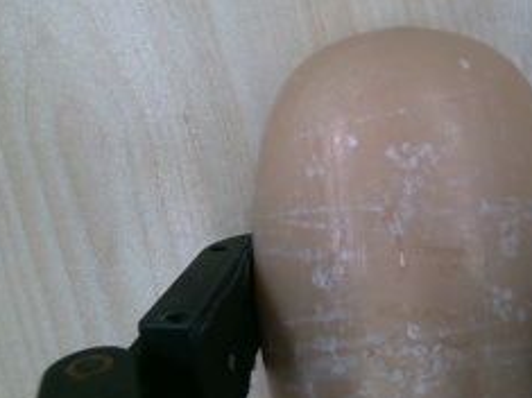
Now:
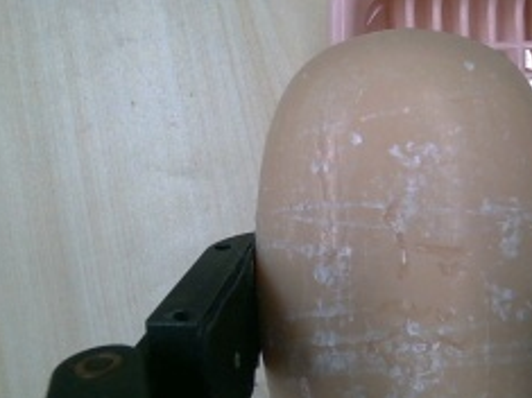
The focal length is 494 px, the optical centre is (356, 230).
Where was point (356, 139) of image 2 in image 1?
moved
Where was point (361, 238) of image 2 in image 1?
moved
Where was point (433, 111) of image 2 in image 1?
moved
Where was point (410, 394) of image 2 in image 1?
moved
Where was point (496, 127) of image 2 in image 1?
moved
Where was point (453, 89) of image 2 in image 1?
moved
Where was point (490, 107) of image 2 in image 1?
moved
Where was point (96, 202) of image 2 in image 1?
out of view
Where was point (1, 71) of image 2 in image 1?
out of view
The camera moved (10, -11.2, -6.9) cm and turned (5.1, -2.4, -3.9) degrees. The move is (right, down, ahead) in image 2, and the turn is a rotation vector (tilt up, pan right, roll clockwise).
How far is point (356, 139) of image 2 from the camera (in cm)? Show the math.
Same point in image 1: it moved, so can't triangulate
Depth by eye ≈ 7.3 cm
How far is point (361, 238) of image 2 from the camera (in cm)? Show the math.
Same point in image 1: it moved, so can't triangulate
Depth by eye ≈ 7.2 cm
